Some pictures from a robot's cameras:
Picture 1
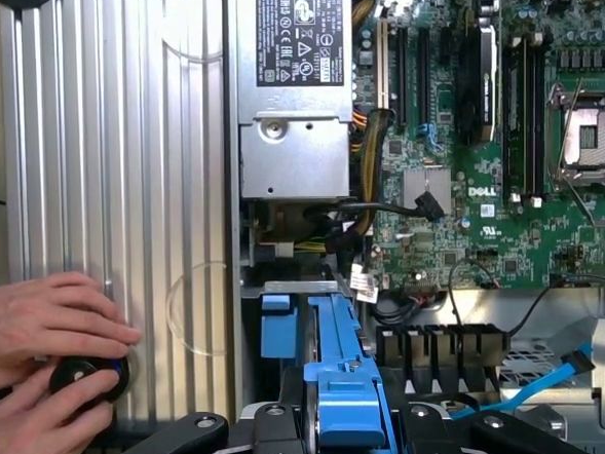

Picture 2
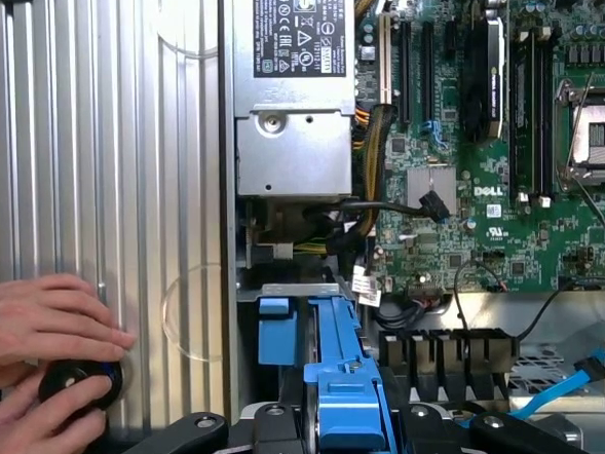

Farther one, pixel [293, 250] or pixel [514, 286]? That's pixel [514, 286].
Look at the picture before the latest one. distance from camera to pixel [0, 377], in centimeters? It's roughly 35.4 cm from the lens.
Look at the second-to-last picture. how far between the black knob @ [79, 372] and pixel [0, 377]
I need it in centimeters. Close to 6.8 cm.
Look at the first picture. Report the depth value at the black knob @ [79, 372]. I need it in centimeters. 35.7 cm.
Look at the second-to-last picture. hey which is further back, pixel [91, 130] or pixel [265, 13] It's pixel [91, 130].
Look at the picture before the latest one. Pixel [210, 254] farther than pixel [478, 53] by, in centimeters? Roughly 9.6 cm farther from the camera.
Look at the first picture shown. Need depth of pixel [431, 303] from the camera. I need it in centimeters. Approximately 39.9 cm.
